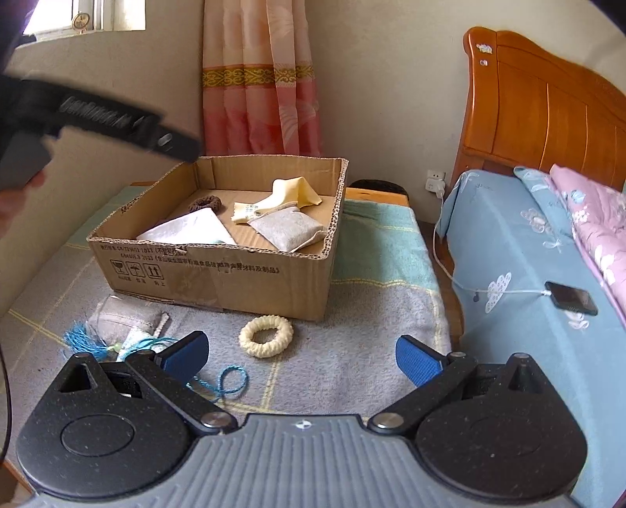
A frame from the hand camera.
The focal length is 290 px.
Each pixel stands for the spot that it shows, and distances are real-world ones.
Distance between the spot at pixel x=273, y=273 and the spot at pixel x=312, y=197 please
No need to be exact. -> 211 mm
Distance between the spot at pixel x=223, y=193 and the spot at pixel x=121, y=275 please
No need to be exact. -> 234 mm
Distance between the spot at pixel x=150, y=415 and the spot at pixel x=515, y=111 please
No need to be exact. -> 1279 mm
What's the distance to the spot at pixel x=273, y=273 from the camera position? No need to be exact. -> 232 mm
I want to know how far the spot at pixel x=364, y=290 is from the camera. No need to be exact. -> 302 mm
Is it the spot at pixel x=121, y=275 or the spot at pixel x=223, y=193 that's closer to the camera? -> the spot at pixel x=121, y=275
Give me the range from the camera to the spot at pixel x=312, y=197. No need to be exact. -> 411 mm
